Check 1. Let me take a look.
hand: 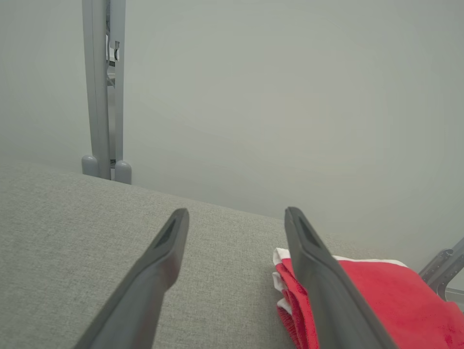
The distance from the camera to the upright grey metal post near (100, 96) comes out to 53 cm.
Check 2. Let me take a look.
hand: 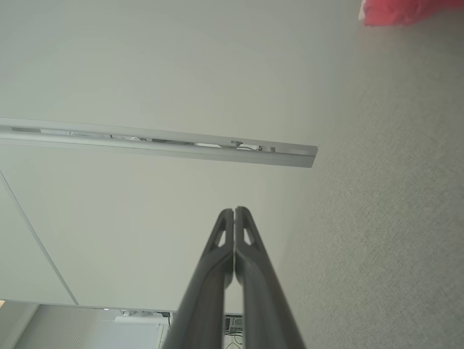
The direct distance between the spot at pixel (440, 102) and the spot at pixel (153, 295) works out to 120 cm.
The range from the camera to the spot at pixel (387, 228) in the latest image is 19 cm.
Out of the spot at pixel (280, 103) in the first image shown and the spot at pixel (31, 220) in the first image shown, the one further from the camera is the spot at pixel (280, 103) in the first image shown.
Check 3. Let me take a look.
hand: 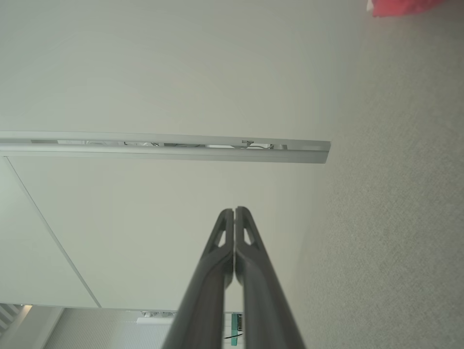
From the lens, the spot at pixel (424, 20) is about 19 cm away.
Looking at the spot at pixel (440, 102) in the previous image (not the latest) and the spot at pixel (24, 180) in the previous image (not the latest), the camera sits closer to the spot at pixel (440, 102) in the previous image (not the latest).
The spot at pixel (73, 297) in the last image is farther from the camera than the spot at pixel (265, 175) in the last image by 39 cm.
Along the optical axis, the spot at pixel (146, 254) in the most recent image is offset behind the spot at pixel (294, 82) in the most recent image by 33 cm.
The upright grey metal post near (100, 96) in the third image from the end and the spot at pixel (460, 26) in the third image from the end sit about 71 cm from each other.
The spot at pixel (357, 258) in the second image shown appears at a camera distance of 23 cm.
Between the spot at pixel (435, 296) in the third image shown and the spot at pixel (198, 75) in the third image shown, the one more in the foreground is the spot at pixel (435, 296) in the third image shown.
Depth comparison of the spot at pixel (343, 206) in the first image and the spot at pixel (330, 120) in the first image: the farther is the spot at pixel (343, 206) in the first image.
